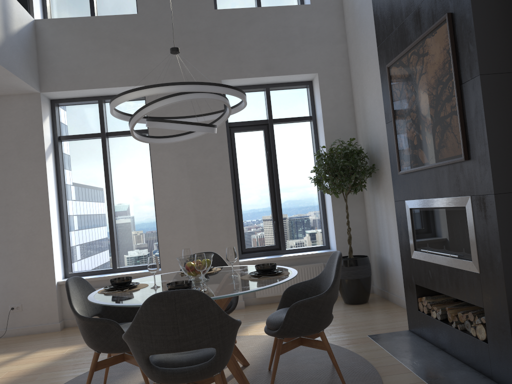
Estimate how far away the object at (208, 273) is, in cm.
380.6
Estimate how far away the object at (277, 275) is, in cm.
321.2
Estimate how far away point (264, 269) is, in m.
3.182
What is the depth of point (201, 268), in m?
2.970
